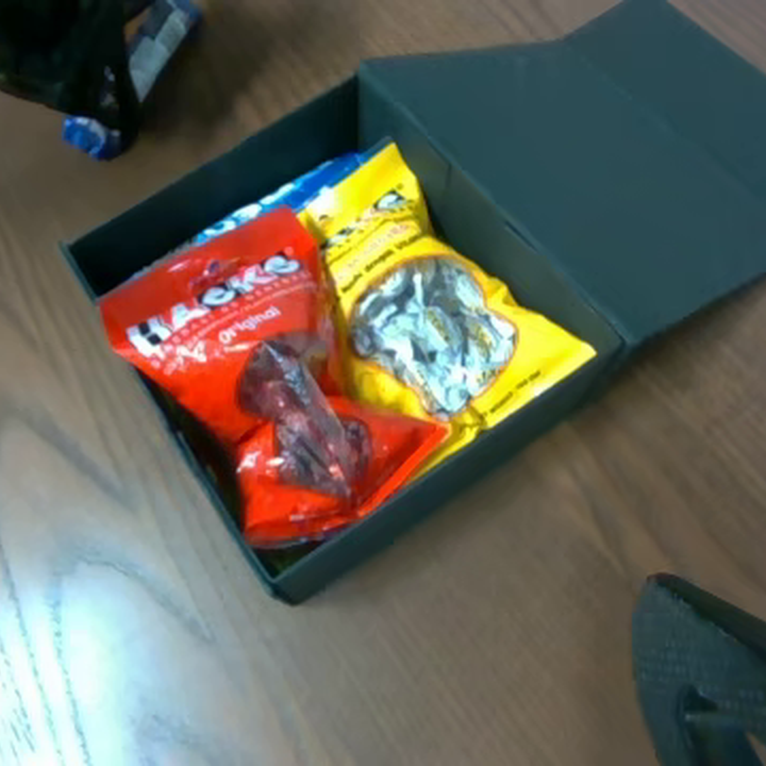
Question: What lateral correction lines the TCP up with the box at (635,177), in m?
Answer: right by 0.188 metres

Question: How far forward along the gripper's axis does the box sit relative to the gripper's fingertips, in m?
Answer: about 0.314 metres

